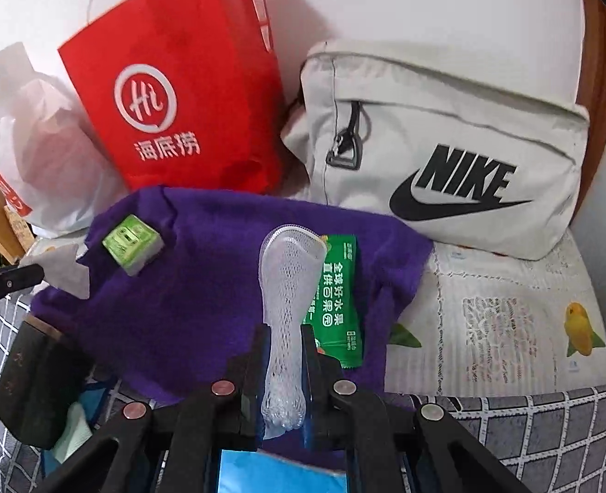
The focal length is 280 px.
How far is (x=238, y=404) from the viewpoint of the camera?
73 mm

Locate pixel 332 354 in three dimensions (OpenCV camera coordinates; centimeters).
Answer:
(2.3, 8.0, 20.0)

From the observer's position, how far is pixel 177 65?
210 millimetres

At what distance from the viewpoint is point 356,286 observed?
237mm

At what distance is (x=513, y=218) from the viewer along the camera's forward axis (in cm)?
21.5

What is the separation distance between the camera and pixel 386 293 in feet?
0.658

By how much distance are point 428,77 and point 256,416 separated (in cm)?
26.5

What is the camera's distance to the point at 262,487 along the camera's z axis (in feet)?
0.338

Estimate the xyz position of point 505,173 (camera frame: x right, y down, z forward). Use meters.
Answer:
(0.181, -0.067, 0.200)

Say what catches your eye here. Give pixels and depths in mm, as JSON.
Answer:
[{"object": "beige Nike bag", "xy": [453, 149], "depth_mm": 208}]

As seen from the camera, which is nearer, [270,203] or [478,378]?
[478,378]

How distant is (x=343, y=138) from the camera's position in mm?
246

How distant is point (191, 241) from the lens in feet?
0.980

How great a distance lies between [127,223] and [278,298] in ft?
0.911

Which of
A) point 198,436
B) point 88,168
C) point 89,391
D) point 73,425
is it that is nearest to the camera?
point 198,436

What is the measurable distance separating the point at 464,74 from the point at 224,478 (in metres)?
0.339

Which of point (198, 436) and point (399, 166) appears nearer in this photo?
point (198, 436)

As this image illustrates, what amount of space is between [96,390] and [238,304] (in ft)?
0.557
